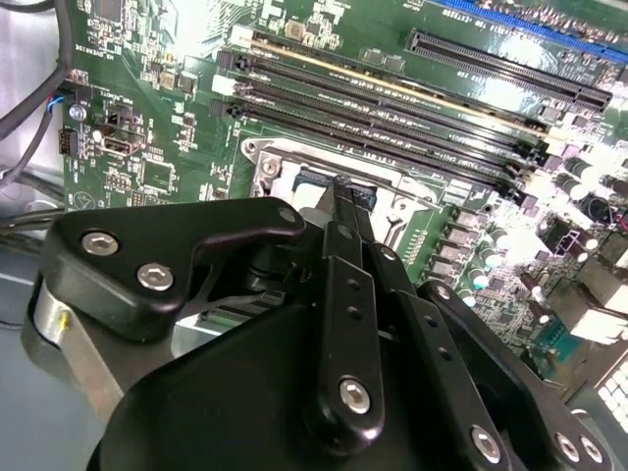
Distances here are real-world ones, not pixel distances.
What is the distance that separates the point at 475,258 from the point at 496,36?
0.111m

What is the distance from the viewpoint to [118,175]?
0.208 metres

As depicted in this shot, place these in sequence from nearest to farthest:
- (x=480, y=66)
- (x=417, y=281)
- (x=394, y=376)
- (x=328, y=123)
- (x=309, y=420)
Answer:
(x=309, y=420)
(x=394, y=376)
(x=480, y=66)
(x=328, y=123)
(x=417, y=281)

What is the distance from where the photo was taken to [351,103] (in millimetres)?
178

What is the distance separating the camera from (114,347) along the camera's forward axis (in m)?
0.067

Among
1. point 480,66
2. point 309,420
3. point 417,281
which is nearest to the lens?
point 309,420

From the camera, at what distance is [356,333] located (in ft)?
0.250

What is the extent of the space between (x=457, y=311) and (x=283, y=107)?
121 millimetres

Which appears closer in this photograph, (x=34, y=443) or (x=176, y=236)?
(x=176, y=236)

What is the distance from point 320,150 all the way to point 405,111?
0.044 meters

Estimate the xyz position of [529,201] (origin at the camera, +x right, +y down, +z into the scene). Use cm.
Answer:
(10.0, -1.5, 17.8)

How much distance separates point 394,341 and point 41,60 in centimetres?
21.9

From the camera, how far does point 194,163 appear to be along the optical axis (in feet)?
0.660

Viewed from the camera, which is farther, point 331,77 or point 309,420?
point 331,77

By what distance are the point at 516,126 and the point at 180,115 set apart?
0.521ft

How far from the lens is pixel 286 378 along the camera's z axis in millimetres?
69

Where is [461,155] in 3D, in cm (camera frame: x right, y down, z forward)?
(7.1, -3.7, 18.6)

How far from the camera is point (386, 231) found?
0.673ft

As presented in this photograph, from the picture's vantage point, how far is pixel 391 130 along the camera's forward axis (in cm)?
18.3

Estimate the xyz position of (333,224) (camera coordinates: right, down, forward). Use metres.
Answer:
(0.006, -0.003, 0.121)

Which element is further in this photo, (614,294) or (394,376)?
(614,294)

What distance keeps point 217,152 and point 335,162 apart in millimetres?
60

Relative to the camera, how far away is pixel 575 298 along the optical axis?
20.3cm
